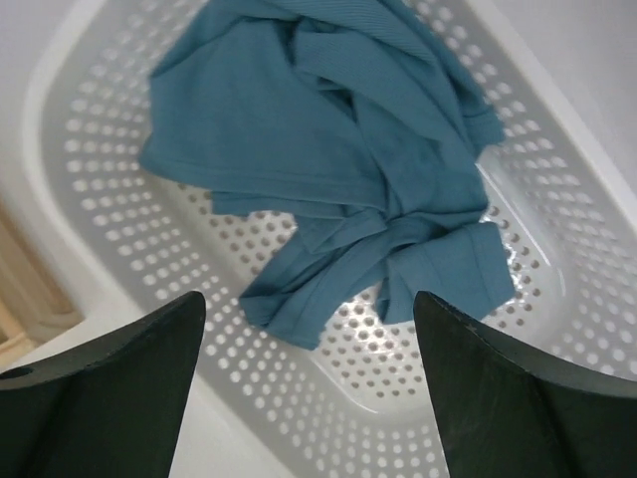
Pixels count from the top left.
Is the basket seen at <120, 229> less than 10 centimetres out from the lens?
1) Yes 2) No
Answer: 2) No
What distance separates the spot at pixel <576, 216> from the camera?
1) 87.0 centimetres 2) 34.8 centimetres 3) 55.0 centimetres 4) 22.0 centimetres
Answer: 4) 22.0 centimetres
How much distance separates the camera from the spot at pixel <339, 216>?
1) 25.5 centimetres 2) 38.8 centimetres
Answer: 1) 25.5 centimetres
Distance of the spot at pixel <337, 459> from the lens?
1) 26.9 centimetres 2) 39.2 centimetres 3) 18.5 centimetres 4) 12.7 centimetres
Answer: 1) 26.9 centimetres
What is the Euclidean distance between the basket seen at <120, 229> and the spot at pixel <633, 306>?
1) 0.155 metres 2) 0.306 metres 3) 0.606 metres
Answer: 2) 0.306 metres
